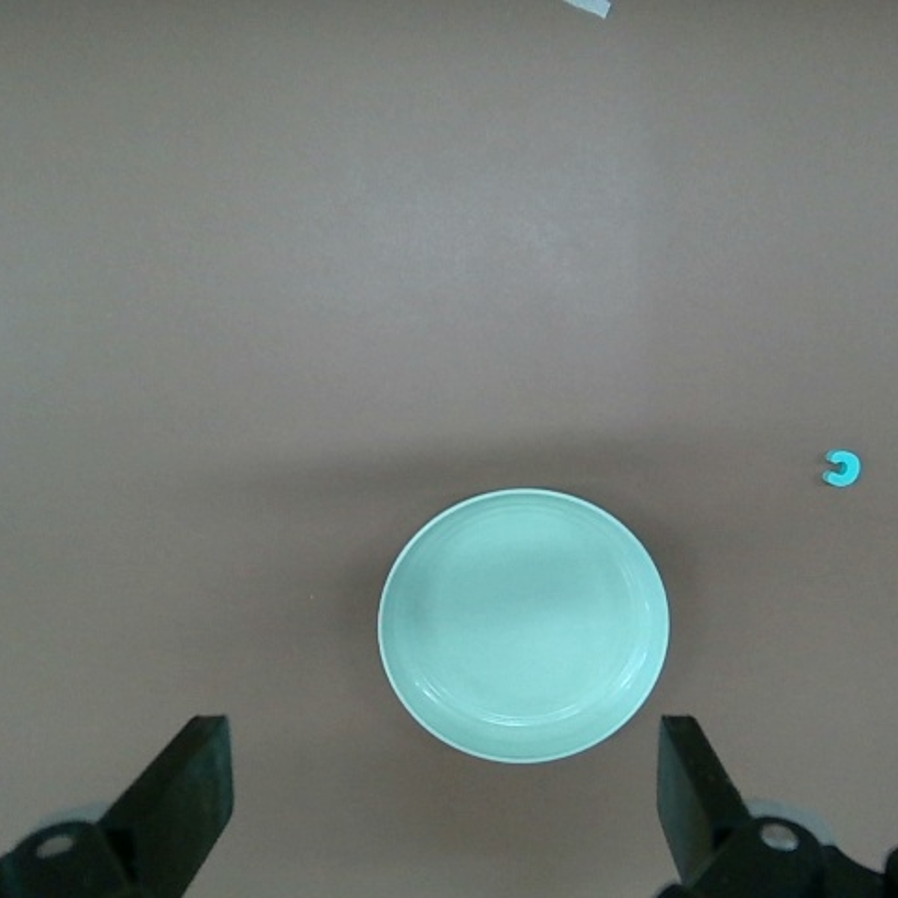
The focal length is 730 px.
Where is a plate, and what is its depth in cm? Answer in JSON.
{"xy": [526, 608], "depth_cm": 51.1}
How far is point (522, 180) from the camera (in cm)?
46.6
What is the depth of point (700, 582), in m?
0.51
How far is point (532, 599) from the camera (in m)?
0.51
